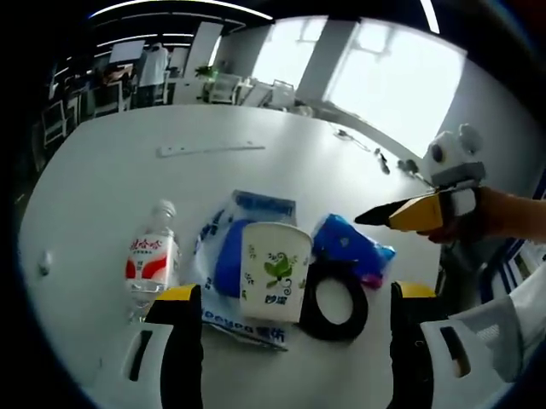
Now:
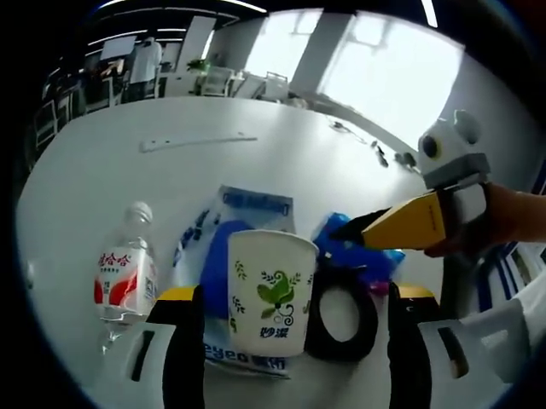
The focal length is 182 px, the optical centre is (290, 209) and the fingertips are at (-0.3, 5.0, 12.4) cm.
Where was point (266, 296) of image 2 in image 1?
[271, 271]
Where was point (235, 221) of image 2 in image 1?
[246, 220]
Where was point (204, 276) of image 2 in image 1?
[219, 262]
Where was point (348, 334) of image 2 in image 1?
[342, 318]
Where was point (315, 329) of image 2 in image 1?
[311, 312]
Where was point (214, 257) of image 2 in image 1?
[228, 248]
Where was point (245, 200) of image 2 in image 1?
[254, 203]
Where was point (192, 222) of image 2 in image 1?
[209, 220]
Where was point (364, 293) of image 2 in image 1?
[357, 284]
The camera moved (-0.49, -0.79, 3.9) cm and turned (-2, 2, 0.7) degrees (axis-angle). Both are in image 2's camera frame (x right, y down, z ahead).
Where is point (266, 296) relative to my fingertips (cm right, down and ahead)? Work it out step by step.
In image 1: (271, 271)
Lens distortion: too large to triangulate
Estimated depth ≈ 9.8 cm
Right of the camera ≈ -1.4 cm
Down from the camera ≈ 5.1 cm
Offset = (right, down, depth) - fingertips = (-1.4, 5.1, 9.8) - (-0.3, 5.0, 12.4) = (-1.1, 0.1, -2.6) cm
Is that point where the fingertips would close? maybe
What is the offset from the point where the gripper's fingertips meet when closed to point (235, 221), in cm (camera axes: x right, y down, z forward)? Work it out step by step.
In image 1: (246, 220)
Lens distortion: small
Corrected for the turn = (246, 220) rotated by (2, -2, -0.7) degrees = (239, 214)
Parallax in y = 214 - 221 = -7 px, too small to triangulate
Estimated depth ≈ 20.8 cm
Right of the camera ≈ -6.5 cm
Down from the camera ≈ 1.5 cm
Offset = (right, down, depth) - fingertips = (-6.5, 1.5, 20.8) - (-0.3, 5.0, 12.4) = (-6.2, -3.5, 8.4) cm
Is that point where the fingertips would close? no
